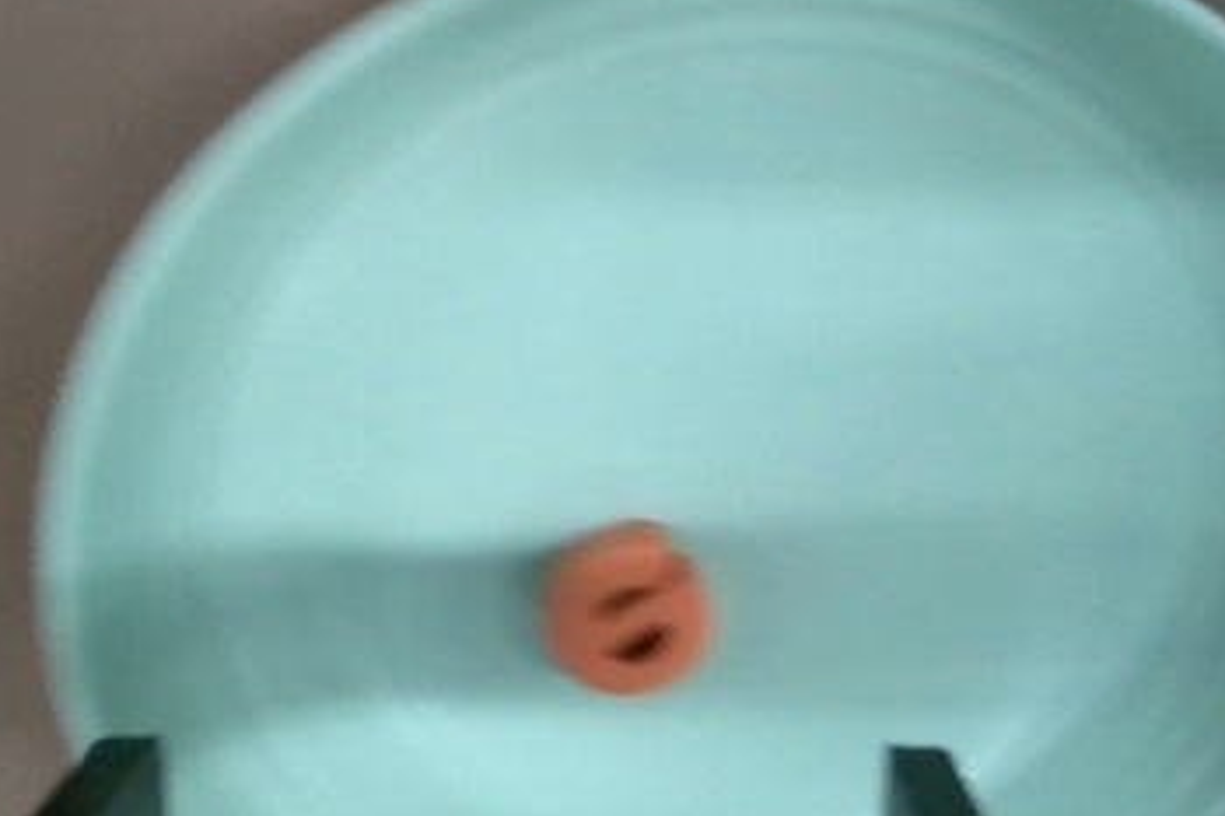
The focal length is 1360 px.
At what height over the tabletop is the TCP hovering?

5.3 cm.

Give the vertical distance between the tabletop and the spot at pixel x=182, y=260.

2.2 cm.

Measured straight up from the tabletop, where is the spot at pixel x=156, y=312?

2.2 cm.

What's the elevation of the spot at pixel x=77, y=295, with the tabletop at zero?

0.0 cm.

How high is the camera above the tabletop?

18.7 cm.

